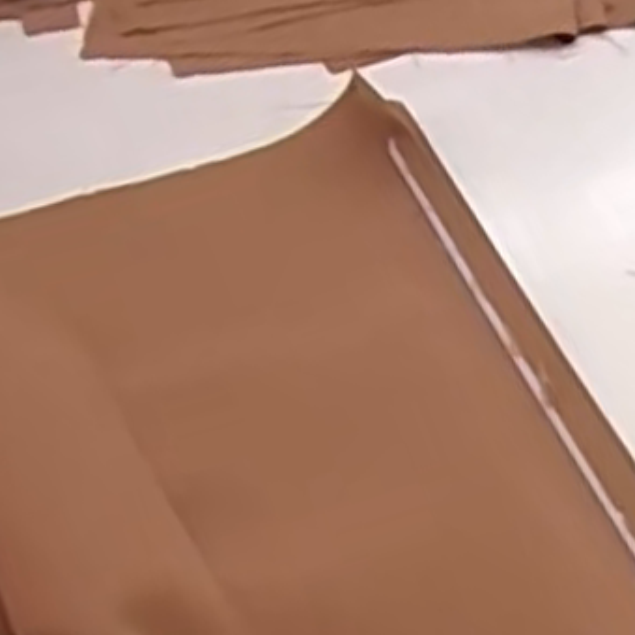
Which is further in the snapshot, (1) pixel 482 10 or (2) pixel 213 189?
(1) pixel 482 10

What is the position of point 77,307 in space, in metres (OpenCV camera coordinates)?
(-0.072, -0.003, 0.418)

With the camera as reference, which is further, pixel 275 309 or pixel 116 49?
pixel 116 49

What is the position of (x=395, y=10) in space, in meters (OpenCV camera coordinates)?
(0.030, -0.118, 0.537)

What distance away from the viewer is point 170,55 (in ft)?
1.711

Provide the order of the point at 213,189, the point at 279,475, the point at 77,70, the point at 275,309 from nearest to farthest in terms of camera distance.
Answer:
the point at 279,475
the point at 275,309
the point at 213,189
the point at 77,70

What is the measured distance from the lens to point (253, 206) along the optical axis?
455 millimetres

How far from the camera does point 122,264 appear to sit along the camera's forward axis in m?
0.437

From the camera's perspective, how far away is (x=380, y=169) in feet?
1.503

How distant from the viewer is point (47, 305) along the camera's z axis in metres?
0.418

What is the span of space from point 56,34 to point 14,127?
0.198 ft

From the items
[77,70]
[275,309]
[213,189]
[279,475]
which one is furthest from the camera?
[77,70]

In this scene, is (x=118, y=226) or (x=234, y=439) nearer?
(x=234, y=439)

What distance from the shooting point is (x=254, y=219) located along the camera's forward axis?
17.72 inches

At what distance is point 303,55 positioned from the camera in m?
0.521

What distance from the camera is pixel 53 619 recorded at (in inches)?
12.23

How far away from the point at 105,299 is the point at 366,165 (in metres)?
0.100

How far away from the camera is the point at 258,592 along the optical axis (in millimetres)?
342

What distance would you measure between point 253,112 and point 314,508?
0.183 m

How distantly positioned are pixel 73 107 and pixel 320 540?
221 millimetres

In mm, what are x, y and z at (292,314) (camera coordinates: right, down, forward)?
(-8, -1, 414)

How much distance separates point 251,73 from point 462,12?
88 millimetres
